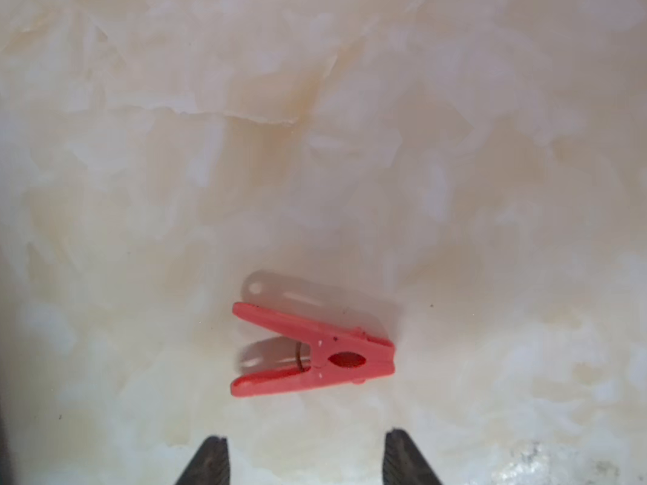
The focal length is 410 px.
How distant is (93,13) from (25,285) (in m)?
0.104

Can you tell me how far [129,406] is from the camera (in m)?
0.154

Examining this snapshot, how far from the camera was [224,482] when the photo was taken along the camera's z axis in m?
0.090

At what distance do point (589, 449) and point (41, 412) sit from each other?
200mm

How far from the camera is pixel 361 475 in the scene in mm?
148

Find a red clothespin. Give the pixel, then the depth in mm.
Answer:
[318,358], 137 mm

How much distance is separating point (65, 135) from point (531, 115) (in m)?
0.176

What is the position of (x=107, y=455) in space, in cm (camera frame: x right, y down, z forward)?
(-8.3, 7.6, 15.4)

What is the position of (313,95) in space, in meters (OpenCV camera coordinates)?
(-0.004, -0.051, 0.150)

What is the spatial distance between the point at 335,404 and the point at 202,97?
0.387 feet

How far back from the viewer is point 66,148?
0.157 m

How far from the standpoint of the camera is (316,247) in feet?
0.492

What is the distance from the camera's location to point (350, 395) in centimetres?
14.9

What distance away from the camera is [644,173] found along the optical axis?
14.1cm

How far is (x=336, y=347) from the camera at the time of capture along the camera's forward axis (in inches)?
5.39
